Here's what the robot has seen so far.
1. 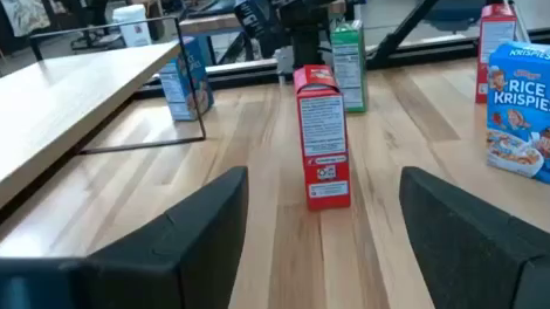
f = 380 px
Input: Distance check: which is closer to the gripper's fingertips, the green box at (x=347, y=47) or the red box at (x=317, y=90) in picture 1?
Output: the red box
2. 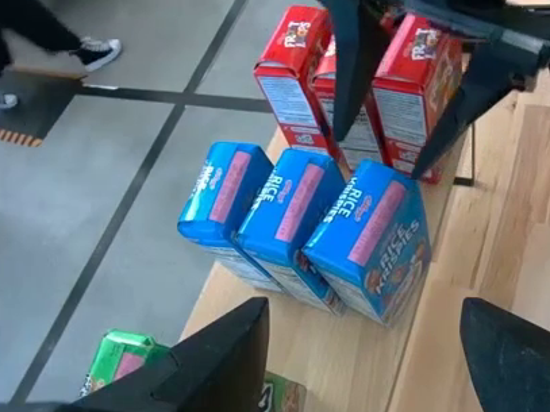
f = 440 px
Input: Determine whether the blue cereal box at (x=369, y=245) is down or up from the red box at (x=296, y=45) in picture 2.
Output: down
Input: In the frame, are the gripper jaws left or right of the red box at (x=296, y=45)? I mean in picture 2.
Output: right
